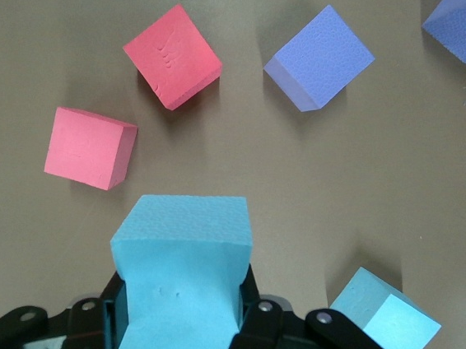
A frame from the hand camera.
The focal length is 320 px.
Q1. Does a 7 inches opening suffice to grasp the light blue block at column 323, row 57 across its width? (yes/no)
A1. yes

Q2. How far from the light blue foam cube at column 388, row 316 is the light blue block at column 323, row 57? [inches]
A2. approx. 9.6 inches

